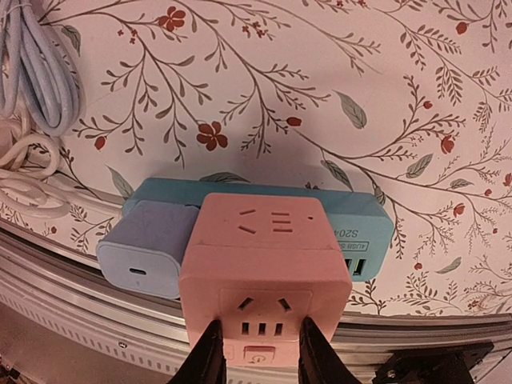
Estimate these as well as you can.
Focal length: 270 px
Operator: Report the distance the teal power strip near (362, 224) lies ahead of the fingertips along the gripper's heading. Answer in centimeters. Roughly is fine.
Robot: Approx. 6 cm
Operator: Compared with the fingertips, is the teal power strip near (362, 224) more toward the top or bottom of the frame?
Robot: Top
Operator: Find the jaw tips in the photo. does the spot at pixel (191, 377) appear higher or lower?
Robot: Lower
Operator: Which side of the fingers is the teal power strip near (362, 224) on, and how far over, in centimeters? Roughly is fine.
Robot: Right by 6 cm
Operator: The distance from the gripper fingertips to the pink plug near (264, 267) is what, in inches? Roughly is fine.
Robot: Approx. 1 in
